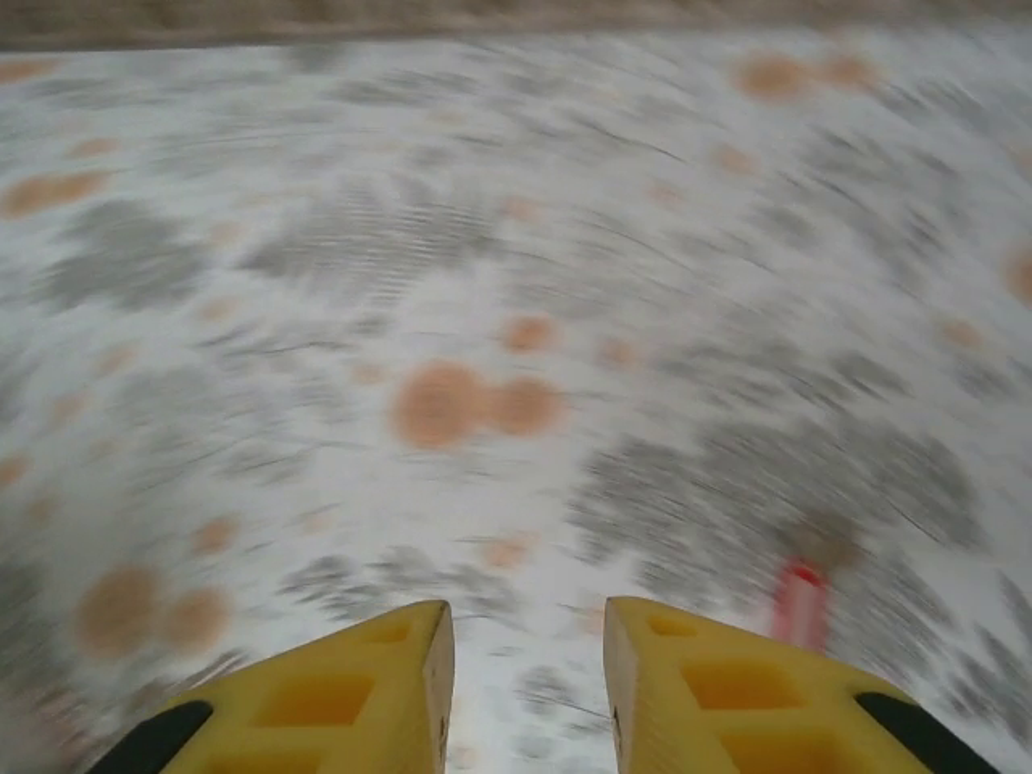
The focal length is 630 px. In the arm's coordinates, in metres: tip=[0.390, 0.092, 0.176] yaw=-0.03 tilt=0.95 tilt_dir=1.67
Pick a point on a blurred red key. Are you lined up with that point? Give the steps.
Blurred red key: pixel (798, 600)
Where the gripper would land, going straight down: (606, 688)
Offset right in the picture ≈ 0.073 m
Offset up in the picture ≈ 0.027 m
Picture right, in the arm's axes = (cos(yaw), sin(yaw)) = (cos(-0.03), sin(-0.03)) = (1.000, -0.030)
Picture up, in the arm's axes = (-sin(yaw), cos(yaw)) = (0.030, 1.000)
Move = offset right · picture right + offset up · picture up = 0.073 · (1.000, -0.030) + 0.027 · (0.030, 1.000) = (0.074, 0.025) m
Goal = tip + move = (0.390, 0.092) + (0.074, 0.025) = (0.464, 0.117) m
Length of the move = √(0.074² + 0.025²) = 0.078 m
Lined up (within 0.02 m)? 0.078 ≥ 0.02, so no
